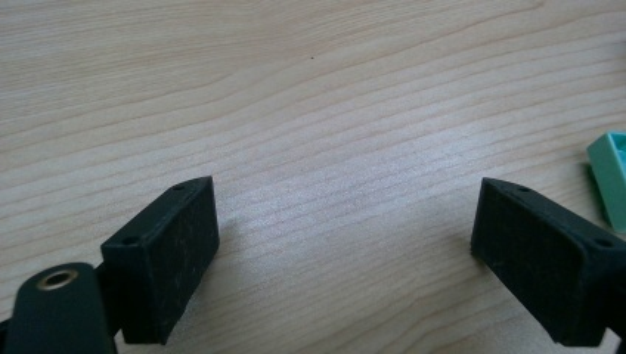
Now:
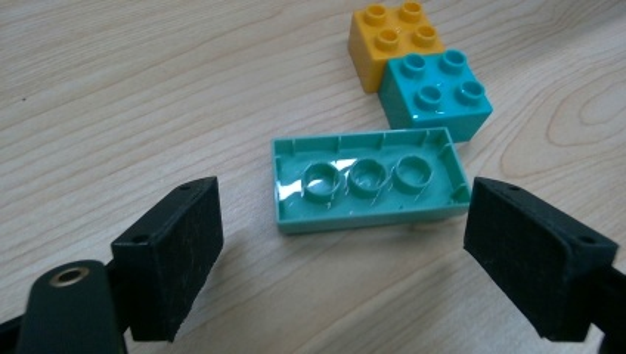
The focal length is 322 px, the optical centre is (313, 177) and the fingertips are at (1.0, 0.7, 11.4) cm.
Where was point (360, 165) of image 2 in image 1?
out of view
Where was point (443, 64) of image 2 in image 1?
out of view
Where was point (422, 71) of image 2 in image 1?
out of view
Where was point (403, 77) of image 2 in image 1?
out of view
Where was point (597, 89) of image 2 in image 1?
out of view
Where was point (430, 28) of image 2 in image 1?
out of view
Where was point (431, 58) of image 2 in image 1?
out of view
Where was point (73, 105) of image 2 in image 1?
[356, 69]
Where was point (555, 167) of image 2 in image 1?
out of view
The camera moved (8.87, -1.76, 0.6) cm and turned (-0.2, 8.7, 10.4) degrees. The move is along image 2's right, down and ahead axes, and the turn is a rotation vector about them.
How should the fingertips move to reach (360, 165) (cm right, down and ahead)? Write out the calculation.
Match in image 1: out of view, so can't triangulate
Depth ≈ 11.2 cm
Right of the camera = (x - centre x) · depth / focal length = (360 - 313) · 11.2 / 322 = 1.6 cm
Down from the camera = (y - centre y) · depth / focal length = (165 - 177) · 11.2 / 322 = -0.4 cm
Offset = (right, down, depth) - fingertips = (1.6, -0.4, 11.2) - (1.0, 0.7, 11.4) = (0.6, -1.1, -0.2) cm
Is that point where the fingertips would close? maybe
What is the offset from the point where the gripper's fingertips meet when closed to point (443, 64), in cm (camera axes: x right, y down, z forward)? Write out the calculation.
Match in image 1: out of view, so can't triangulate
Depth ≈ 12.4 cm
Right of the camera = (x - centre x) · depth / focal length = (443 - 313) · 12.4 / 322 = 5.0 cm
Down from the camera = (y - centre y) · depth / focal length = (64 - 177) · 12.4 / 322 = -4.4 cm
Offset = (right, down, depth) - fingertips = (5.0, -4.4, 12.4) - (1.0, 0.7, 11.4) = (4.0, -5.1, 1.0) cm
Is that point where the fingertips would close? no
